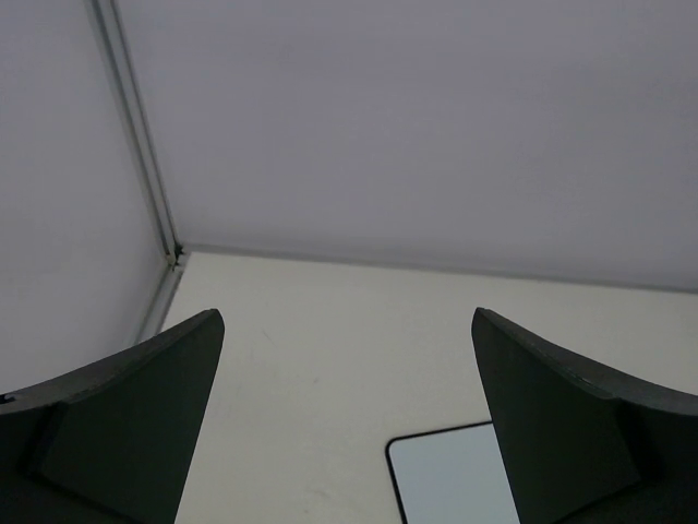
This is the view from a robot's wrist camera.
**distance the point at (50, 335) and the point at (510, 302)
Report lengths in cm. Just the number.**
72.1

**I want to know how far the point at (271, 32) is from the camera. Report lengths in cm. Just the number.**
55.8

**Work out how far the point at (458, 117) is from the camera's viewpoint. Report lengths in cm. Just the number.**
63.8

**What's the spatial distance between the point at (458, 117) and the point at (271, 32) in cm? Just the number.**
29.0

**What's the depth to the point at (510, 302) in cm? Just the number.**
80.3

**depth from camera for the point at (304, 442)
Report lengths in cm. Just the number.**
58.7

